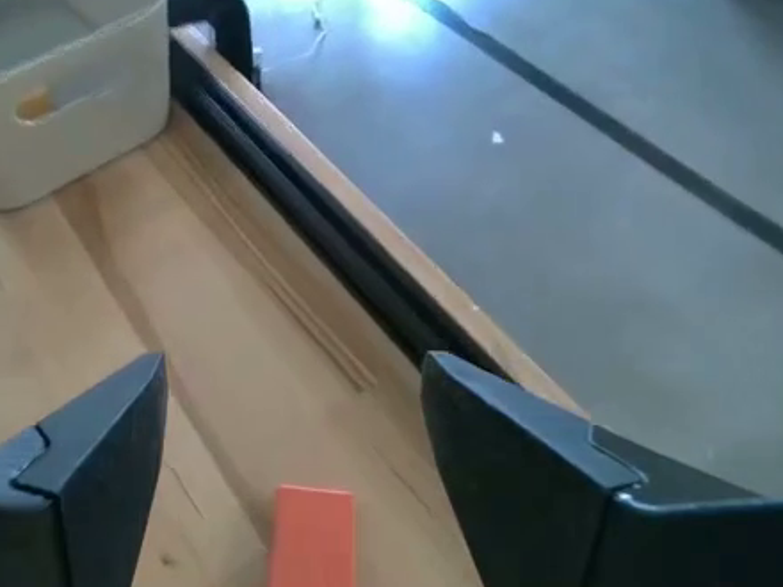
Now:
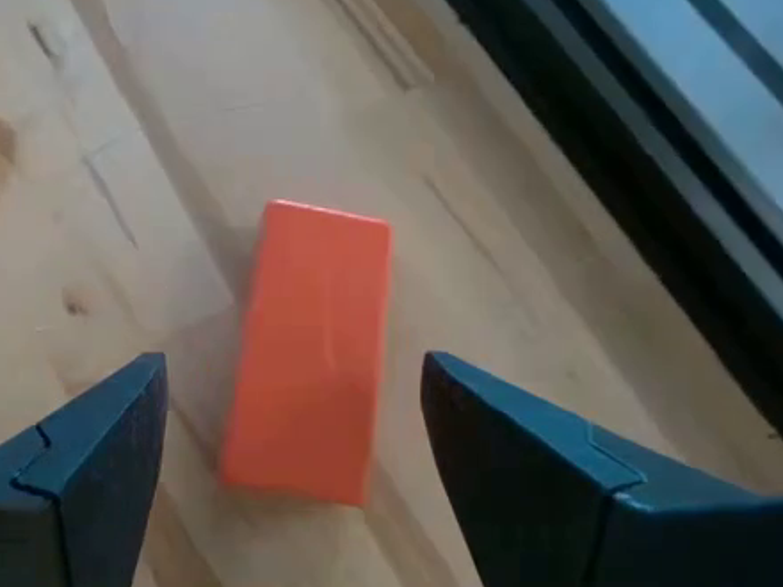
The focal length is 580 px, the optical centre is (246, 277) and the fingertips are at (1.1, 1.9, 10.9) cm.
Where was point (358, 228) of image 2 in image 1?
[334, 499]
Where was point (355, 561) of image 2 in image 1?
out of view
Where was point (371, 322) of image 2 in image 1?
[346, 563]
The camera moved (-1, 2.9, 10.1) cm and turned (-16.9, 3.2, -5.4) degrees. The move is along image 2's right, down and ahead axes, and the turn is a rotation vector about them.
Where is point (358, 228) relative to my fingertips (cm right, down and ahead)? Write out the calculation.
Same point in image 1: (334, 499)
Lens distortion: small
Without the rotation = (334, 499) rotated by (16.9, -3.2, 5.4) degrees = (284, 323)
Parallax in y = 323 - 228 = 95 px
Pixels from centre = 323 - 277 = 46 px
Depth = (focal length × move down - pixels from centre × move ahead) / parallax = (580 × 2.9 - 46 × 10.1) / 95 = (1682 - 464.6) / 95 = 1217.4 / 95 = 12.8 cm
Right of the camera = (x - centre x) × depth / focal length = (358 - 246) × 12.8 / 580 = 2.5 cm
Down from the camera = (y - centre y) × depth / focal length = (228 - 277) × 12.8 / 580 = -1.1 cm
Offset = (right, down, depth) - fingertips = (2.5, -1.1, 12.8) - (1.1, 1.9, 10.9) = (1.4, -3.0, 1.9) cm
Would the fingertips close on that exact spot? no
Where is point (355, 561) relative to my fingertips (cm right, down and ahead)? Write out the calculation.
Same point in image 1: out of view, so can't triangulate
Estimated depth ≈ 12.2 cm
Right of the camera = (x - centre x) × depth / focal length = (355 - 246) × 12.2 / 580 = 2.3 cm
Down from the camera = (y - centre y) × depth / focal length = (561 - 277) × 12.2 / 580 = 6.0 cm
Offset = (right, down, depth) - fingertips = (2.3, 6.0, 12.2) - (1.1, 1.9, 10.9) = (1.2, 4.1, 1.3) cm
Would the fingertips close on that exact spot? no
